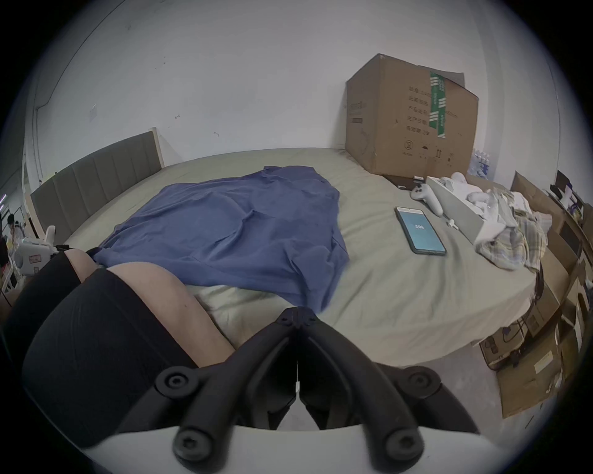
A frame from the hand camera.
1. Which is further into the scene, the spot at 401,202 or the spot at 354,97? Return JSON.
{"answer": "spot at 354,97"}
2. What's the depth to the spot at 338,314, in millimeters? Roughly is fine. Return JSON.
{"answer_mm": 193}
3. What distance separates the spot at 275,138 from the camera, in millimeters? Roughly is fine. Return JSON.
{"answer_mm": 1079}
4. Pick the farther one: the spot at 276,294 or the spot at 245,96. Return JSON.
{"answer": "spot at 245,96"}
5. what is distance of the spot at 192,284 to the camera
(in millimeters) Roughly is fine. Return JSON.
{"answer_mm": 229}
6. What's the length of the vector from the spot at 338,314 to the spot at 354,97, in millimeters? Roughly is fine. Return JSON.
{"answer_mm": 1052}
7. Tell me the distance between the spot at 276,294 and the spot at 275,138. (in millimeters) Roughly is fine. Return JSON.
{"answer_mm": 1151}
